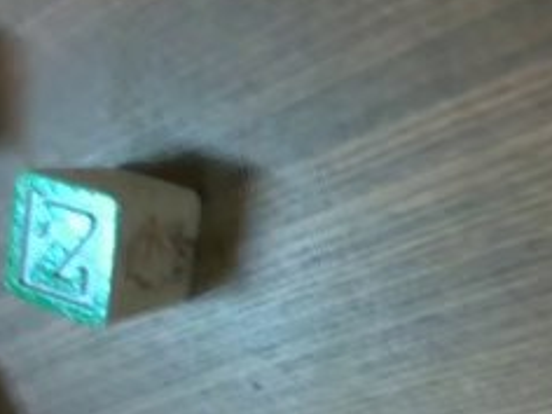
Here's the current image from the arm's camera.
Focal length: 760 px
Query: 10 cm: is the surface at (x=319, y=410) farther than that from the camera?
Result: Yes
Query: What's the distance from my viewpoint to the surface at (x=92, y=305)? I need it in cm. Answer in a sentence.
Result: The camera sees the surface at (x=92, y=305) at a depth of 17.1 cm.
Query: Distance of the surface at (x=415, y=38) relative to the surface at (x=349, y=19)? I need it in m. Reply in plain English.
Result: Straight-line distance, the surface at (x=349, y=19) to the surface at (x=415, y=38): 0.016 m.
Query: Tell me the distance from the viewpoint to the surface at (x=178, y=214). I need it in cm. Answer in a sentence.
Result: The distance from the camera to the surface at (x=178, y=214) is 18.3 cm.
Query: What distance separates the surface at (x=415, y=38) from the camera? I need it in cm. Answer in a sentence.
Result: The surface at (x=415, y=38) is at a depth of 16.2 cm.
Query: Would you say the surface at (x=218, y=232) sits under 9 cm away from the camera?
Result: No
